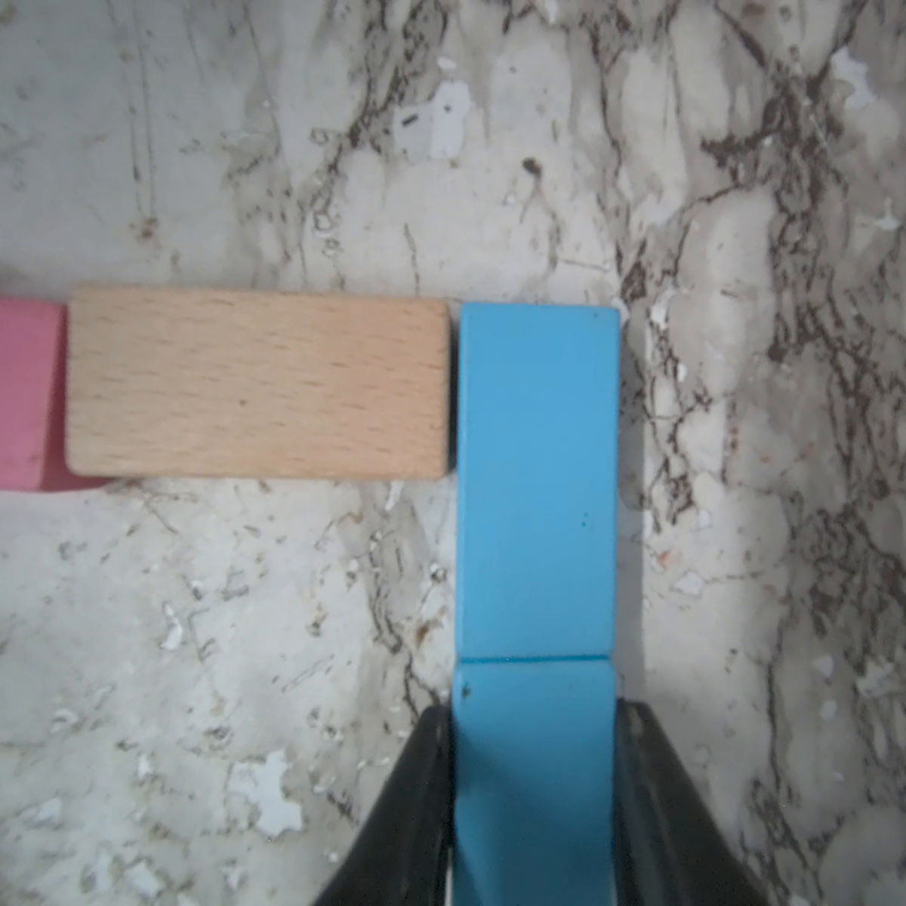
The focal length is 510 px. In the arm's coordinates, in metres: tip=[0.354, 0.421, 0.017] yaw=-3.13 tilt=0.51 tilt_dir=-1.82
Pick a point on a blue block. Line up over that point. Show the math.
Blue block: at (537, 353)
Where the gripper would land: (526, 739)
Error right in the image ~ 0.001 m
Error up in the image ~ 0.066 m
Image right, in the arm's axes = (cos(yaw), sin(yaw)) = (cos(-3.13), sin(-3.13)) = (-1.000, -0.012)
Image up, in the arm's axes = (-sin(yaw), cos(yaw)) = (0.012, -1.000)
Move = error right * image right + error up * image up = 0.001 * (-1.000, -0.012) + 0.066 * (0.012, -1.000) = (0.000, -0.066) m
New position = tip + move = (0.354, 0.421) + (0.000, -0.066) = (0.354, 0.355) m
Length of the move = sqrt(0.000**2 + (-0.066)**2) = 0.066 m
Already lined up (within 0.02 m)? 0.066 >= 0.02, so no
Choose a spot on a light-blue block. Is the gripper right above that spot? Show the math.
Light-blue block: at (531, 709)
Where the gripper would land: (526, 739)
Error right in the image ~ 0.000 m
Error up in the image ~ 0.009 m
Image right, in the arm's axes = (cos(yaw), sin(yaw)) = (cos(-3.13), sin(-3.13)) = (-1.000, -0.012)
Image up, in the arm's axes = (-sin(yaw), cos(yaw)) = (0.012, -1.000)
Move = error right * image right + error up * image up = 0.000 * (-1.000, -0.012) + 0.009 * (0.012, -1.000) = (0.000, -0.009) m
New position = tip + move = (0.354, 0.421) + (0.000, -0.009) = (0.354, 0.412) m
Length of the move = sqrt(0.000**2 + (-0.009)**2) = 0.009 m
Lined up (within 0.02 m)? 0.009 < 0.02, so yes
